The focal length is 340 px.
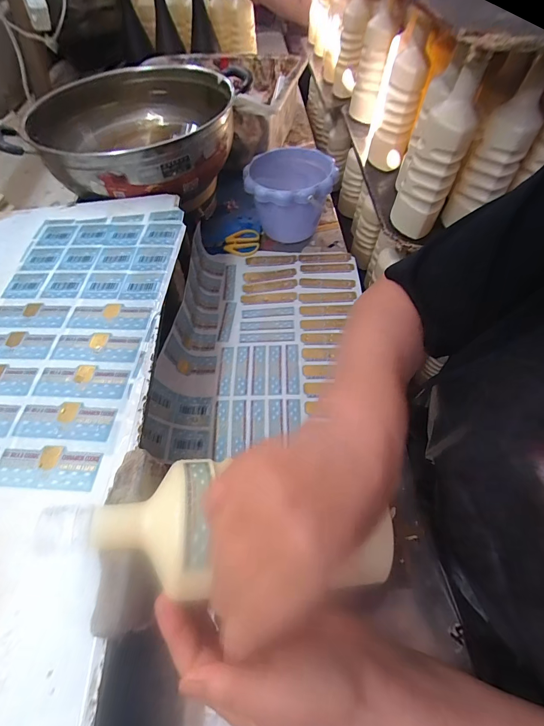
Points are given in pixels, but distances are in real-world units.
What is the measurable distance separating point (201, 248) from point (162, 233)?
0.148 m

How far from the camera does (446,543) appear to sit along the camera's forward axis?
29.6 cm

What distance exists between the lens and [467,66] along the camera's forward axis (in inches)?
17.64

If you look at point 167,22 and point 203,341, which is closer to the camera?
point 203,341

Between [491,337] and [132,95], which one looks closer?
[491,337]

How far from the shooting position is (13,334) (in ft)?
1.253

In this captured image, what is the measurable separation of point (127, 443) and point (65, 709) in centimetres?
17.3

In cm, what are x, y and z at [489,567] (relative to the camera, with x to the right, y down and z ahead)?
(15.8, 15.0, 24.5)

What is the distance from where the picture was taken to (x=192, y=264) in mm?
545

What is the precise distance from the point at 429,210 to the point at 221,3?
870mm

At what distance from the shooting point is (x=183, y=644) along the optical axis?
0.679 feet

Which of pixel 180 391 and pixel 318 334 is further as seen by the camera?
pixel 318 334

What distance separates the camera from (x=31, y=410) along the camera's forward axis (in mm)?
327

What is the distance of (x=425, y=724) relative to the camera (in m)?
0.193

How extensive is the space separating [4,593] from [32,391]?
17.4 cm

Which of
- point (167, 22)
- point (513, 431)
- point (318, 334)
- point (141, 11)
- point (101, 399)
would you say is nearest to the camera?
point (513, 431)

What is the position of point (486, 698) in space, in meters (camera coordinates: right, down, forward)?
(0.142, 0.223, 0.221)

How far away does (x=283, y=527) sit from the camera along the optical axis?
15.0cm

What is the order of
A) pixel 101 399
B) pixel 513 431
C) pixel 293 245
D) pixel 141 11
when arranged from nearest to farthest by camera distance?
pixel 513 431
pixel 101 399
pixel 293 245
pixel 141 11

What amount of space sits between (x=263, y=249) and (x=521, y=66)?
46.7 cm

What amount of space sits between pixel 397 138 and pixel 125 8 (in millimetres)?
846

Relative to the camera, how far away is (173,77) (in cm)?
63.4

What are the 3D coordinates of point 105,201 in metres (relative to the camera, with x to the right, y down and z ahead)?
(-0.248, -0.239, 0.507)
